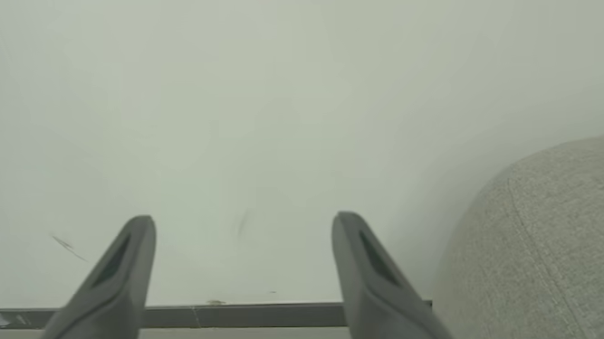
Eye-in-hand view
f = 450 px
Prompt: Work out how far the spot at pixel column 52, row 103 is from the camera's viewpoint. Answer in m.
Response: 0.468 m

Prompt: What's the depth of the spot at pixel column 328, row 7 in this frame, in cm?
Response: 41.8 cm

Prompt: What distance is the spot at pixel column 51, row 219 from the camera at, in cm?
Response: 55.8 cm

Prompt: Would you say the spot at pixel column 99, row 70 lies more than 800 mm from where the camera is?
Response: no

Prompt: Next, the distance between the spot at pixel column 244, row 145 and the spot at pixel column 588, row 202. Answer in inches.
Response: 12.1 in

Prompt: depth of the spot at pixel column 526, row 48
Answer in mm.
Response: 434 mm

